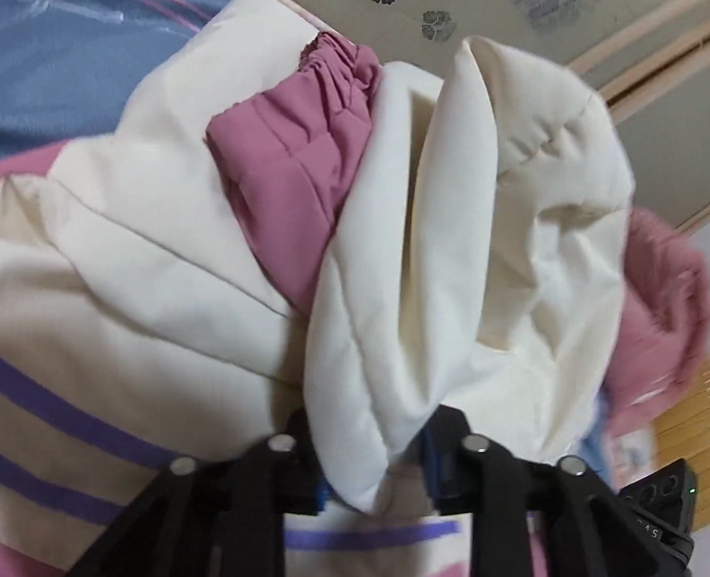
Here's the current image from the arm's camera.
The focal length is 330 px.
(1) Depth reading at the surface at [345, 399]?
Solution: It's roughly 7.7 centimetres from the lens.
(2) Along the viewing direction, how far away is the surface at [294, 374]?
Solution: 9.3 centimetres from the camera.
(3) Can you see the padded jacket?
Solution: Yes
